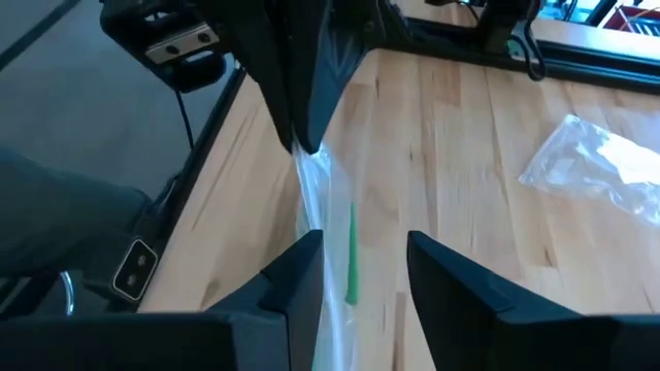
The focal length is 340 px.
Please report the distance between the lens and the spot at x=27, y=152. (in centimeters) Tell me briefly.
In this image, the depth of the spot at x=27, y=152 is roughly 122.9 centimeters.
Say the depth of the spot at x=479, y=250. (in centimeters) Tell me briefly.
The spot at x=479, y=250 lies at roughly 35.5 centimeters from the camera.
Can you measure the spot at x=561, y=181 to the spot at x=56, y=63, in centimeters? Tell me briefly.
Measured in 3D, the distance from the spot at x=561, y=181 to the spot at x=56, y=63 is 197.9 centimeters.
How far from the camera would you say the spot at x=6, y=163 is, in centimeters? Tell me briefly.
The distance between the lens and the spot at x=6, y=163 is 42.7 centimeters.
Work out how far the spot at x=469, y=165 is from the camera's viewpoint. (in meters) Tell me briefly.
The distance from the camera to the spot at x=469, y=165 is 0.421 meters.
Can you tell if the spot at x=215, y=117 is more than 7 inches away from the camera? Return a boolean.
true
